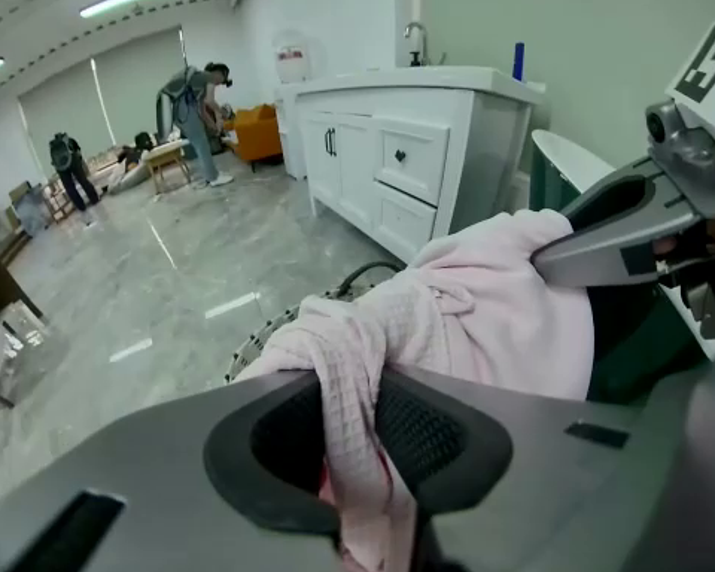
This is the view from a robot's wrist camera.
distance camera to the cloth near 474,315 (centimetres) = 12.8
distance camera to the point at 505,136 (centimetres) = 55.9
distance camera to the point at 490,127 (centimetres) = 45.8
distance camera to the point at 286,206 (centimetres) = 157.3
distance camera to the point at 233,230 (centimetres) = 137.5
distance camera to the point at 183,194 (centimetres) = 195.6
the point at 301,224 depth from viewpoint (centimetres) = 138.2
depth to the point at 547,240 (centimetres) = 12.3
